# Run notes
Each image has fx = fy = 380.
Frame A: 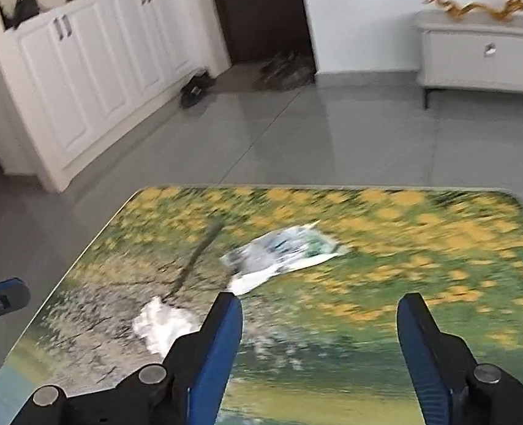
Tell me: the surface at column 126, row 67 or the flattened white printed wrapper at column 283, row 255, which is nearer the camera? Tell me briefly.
The flattened white printed wrapper at column 283, row 255 sits closer.

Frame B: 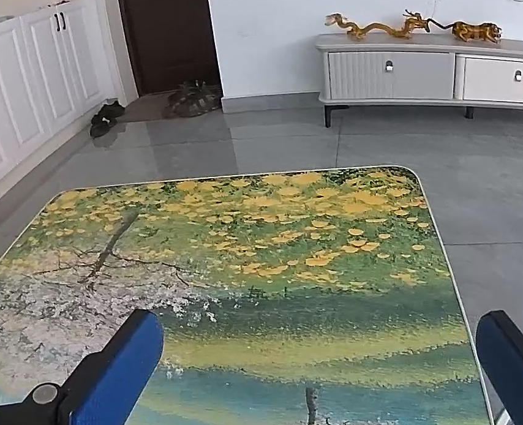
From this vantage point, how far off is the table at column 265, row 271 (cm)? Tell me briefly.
Depth: 37.1 centimeters.

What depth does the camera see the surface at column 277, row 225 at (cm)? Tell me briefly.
Around 43.0 centimeters.

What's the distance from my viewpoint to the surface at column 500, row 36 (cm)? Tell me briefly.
Roughly 151.9 centimeters.

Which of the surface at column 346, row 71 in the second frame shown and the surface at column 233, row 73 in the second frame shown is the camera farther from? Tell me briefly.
It would be the surface at column 233, row 73 in the second frame shown.

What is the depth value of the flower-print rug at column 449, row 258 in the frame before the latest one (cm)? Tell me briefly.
The depth is 34.5 centimeters.

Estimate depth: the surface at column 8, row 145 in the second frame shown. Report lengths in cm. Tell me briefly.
181.6 centimeters from the camera.

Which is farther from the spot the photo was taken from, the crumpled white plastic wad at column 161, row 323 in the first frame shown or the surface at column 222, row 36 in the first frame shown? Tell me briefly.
The surface at column 222, row 36 in the first frame shown, it's more distant.

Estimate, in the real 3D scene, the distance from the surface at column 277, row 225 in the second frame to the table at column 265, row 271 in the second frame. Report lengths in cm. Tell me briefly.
It comes to 7.4 centimeters.

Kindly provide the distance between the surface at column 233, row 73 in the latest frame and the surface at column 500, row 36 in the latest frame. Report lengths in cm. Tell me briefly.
~148.7 centimeters

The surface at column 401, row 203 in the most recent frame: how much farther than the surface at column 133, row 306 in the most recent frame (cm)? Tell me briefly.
The surface at column 401, row 203 in the most recent frame is 6.4 centimeters farther back.

